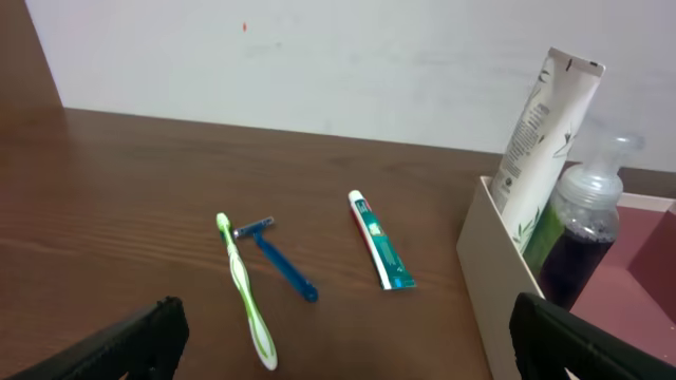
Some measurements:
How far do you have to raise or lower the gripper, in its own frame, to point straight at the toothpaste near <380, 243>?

13.1 centimeters down.

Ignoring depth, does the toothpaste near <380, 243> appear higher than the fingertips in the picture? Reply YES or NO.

YES.

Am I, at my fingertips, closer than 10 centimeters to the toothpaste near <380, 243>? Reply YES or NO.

NO.

